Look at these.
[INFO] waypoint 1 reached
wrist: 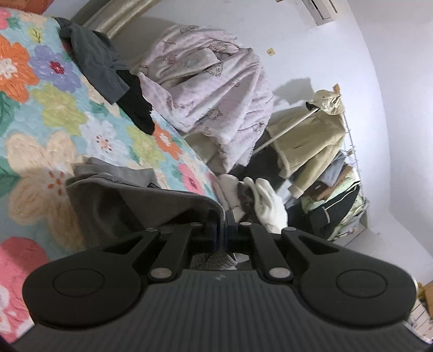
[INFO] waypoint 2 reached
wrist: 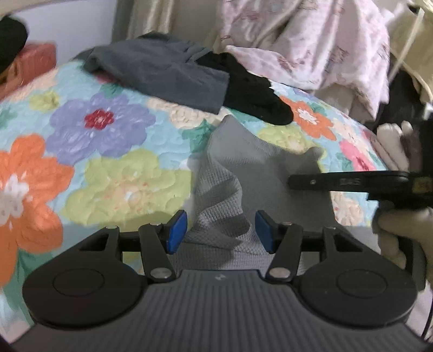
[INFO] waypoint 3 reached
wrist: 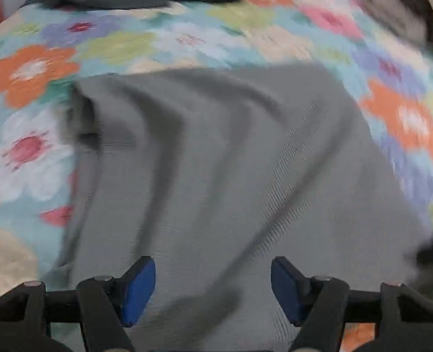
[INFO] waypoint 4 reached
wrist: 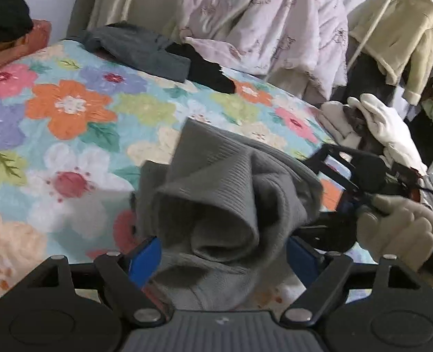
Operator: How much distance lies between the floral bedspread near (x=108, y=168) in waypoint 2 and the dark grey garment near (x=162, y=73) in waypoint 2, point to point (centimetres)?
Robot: Around 21.5cm, point to point.
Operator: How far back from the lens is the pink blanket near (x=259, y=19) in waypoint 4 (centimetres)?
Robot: Roughly 90.8cm from the viewpoint.
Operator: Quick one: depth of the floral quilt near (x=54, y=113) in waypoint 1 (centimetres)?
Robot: It's about 23.4cm away.
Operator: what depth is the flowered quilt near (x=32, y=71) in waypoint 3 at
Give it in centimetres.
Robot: 39.3cm, roughly.
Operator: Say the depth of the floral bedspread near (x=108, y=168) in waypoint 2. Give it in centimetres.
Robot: 18.8cm.
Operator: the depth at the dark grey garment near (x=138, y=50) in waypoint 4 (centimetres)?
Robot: It's roughly 60.7cm from the lens.
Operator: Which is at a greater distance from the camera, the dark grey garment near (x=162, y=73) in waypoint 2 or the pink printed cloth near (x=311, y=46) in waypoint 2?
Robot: It's the pink printed cloth.
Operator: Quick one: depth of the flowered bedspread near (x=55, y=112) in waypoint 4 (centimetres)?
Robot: 33.9cm or so.
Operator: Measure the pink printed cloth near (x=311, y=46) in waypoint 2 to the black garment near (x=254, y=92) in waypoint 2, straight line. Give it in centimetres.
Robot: roughly 40.2cm
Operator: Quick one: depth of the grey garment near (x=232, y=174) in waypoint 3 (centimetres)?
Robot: Estimated at 28.2cm.
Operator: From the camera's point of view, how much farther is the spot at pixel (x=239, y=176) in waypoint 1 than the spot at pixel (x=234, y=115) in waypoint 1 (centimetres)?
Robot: By about 43.5cm.
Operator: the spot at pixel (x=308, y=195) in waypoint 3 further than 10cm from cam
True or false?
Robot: true
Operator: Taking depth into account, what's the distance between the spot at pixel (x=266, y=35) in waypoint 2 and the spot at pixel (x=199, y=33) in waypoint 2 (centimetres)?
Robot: 51.7cm or so.
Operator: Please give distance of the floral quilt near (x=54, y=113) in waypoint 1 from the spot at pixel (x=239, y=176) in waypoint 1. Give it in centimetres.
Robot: roughly 126.5cm
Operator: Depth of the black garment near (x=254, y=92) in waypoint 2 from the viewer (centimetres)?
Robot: Around 39.8cm.
